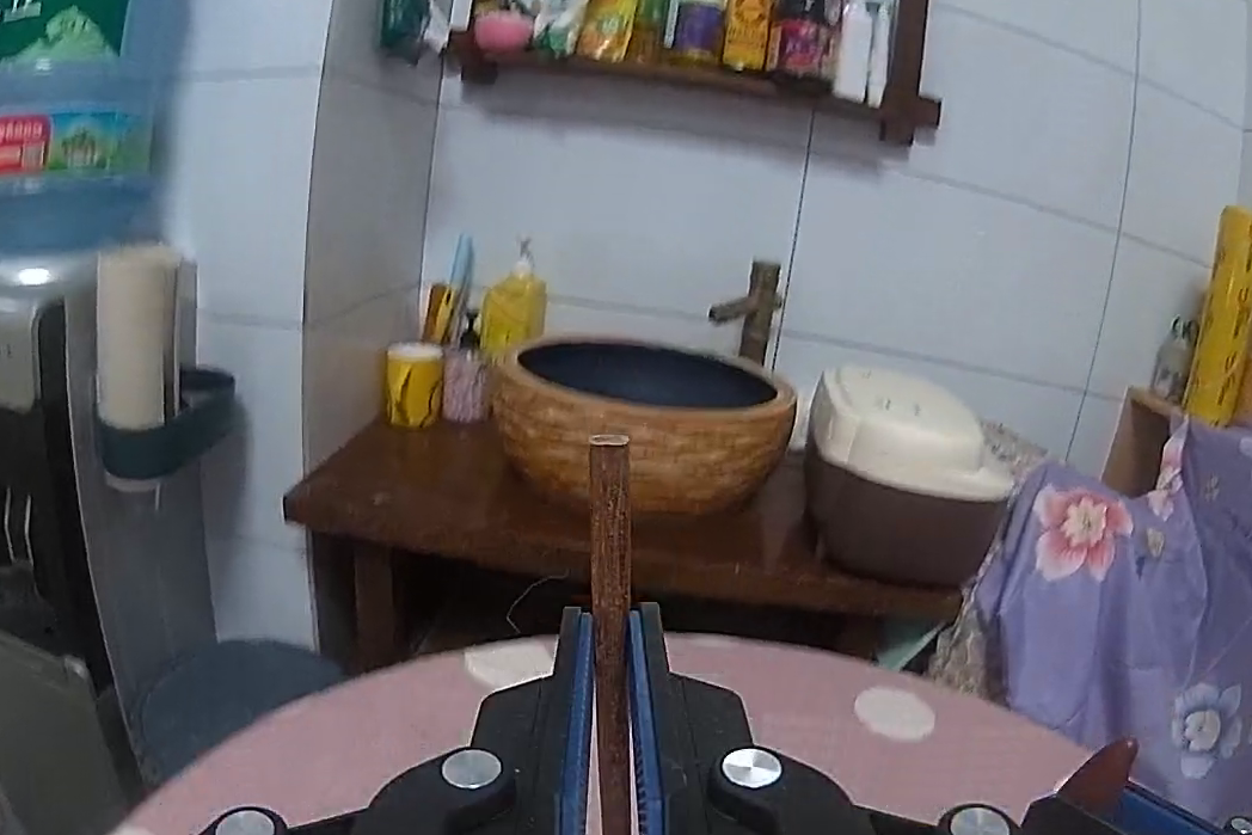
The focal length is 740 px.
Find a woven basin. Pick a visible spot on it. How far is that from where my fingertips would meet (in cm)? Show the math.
Where the fingertips would meet: pixel (610, 632), depth ≈ 13.1 cm
Woven basin: pixel (705, 423), depth ≈ 76.8 cm
Forward = object depth - fingertip depth = 76.8 - 13.1 = 63.7 cm
Right of the fingertips ≈ 9.9 cm
Down from the fingertips ≈ -5.4 cm
Total distance = sqrt(forward^2 + right^2 + down^2) = sqrt(63.7^2 + 9.9^2 + (-5.4)^2) = 64.7 cm
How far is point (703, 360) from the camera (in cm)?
104.7
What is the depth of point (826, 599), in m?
0.761
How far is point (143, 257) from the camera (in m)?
0.569
